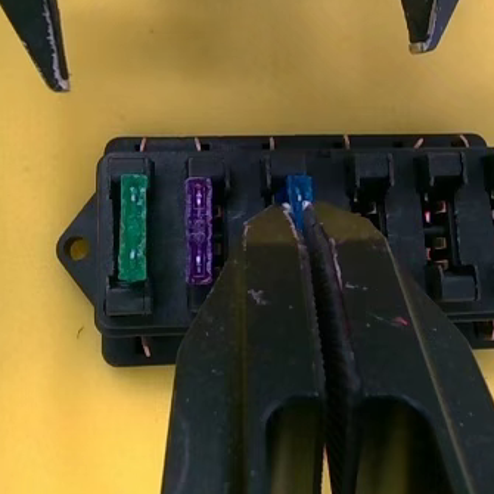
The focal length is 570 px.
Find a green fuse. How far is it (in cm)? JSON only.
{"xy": [131, 257], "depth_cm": 11.8}
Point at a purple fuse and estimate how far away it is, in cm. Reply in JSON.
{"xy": [196, 186], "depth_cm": 12.2}
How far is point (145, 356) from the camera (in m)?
0.12
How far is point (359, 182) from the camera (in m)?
0.12
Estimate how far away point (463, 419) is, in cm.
5.8
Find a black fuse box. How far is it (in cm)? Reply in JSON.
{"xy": [449, 201], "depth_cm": 12.8}
